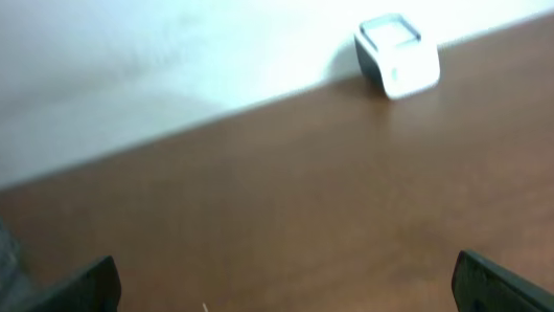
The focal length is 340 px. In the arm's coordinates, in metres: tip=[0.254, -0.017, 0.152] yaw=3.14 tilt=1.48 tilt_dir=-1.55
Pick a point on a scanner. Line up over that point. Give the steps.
Scanner: at (397, 57)
Where the gripper would land: below the picture
Offset right in the picture ~ 0.133 m
Offset up in the picture ~ 0.413 m
Picture right, in the arm's axes = (cos(yaw), sin(yaw)) = (cos(3.14), sin(3.14)) = (-1.000, 0.002)
Picture up, in the arm's axes = (-sin(yaw), cos(yaw)) = (-0.002, -1.000)
Move = offset right * picture right + offset up * picture up = 0.133 * (-1.000, 0.002) + 0.413 * (-0.002, -1.000) = (-0.134, -0.413) m
Goal = tip + move = (0.254, -0.017) + (-0.134, -0.413) = (0.120, -0.430) m
Distance to move = sqrt((-0.134)**2 + (-0.413)**2) = 0.434 m
Lined up before the move (within 0.02 m)? 0.434 >= 0.02, so no
